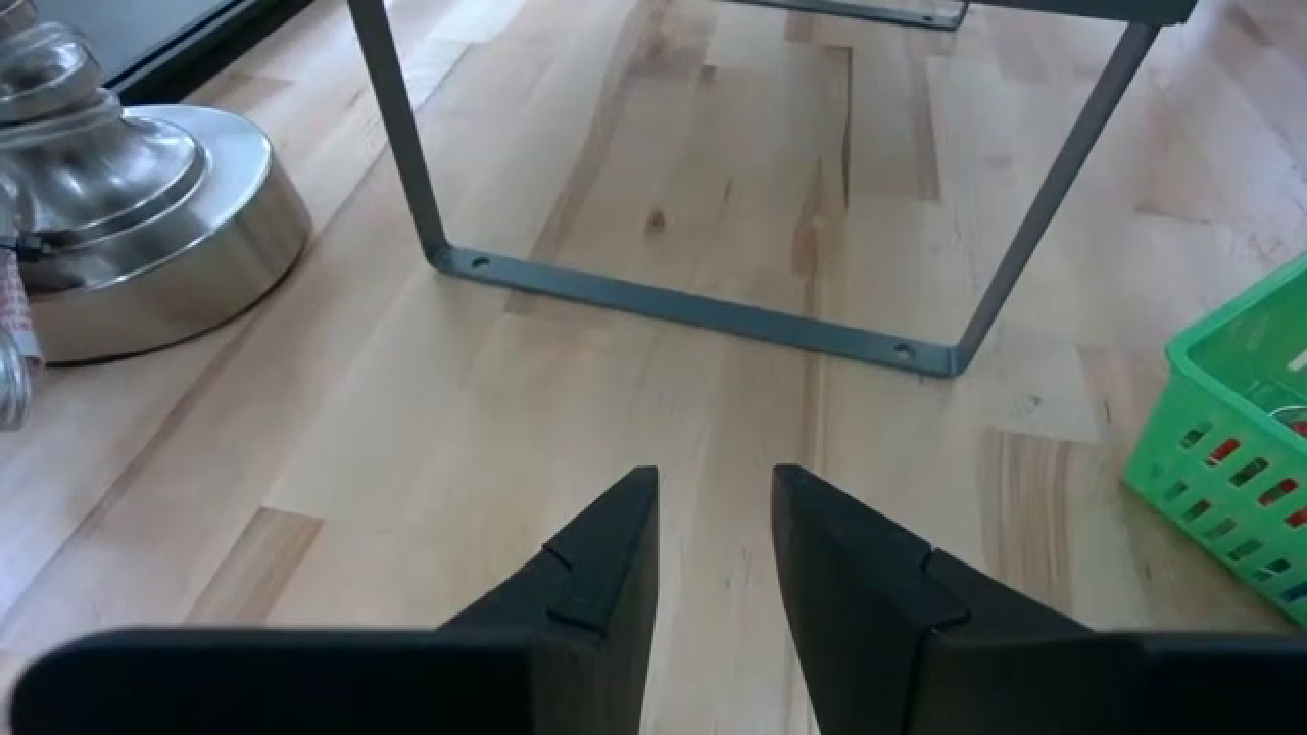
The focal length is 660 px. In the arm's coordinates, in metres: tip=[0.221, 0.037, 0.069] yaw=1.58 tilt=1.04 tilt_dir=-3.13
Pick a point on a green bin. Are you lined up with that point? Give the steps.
Green bin: pixel (1218, 462)
Spot straight below the gripper: (697, 656)
Offset right in the picture ≈ 0.144 m
Offset up in the picture ≈ 0.043 m
Picture right, in the arm's axes = (cos(yaw), sin(yaw)) = (cos(1.58), sin(1.58)) = (-0.009, 1.000)
Picture up, in the arm's axes = (-sin(yaw), cos(yaw)) = (-1.000, -0.009)
Move = offset right × picture right + offset up × picture up = 0.144 × (-0.009, 1.000) + 0.043 × (-1.000, -0.009) = (-0.044, 0.144) m
New position = tip + move = (0.221, 0.037) + (-0.044, 0.144) = (0.177, 0.181) m
Length of the move = √((-0.044)² + 0.144²) = 0.151 m
Lined up (within 0.02 m)? 0.151 ≥ 0.02, so no
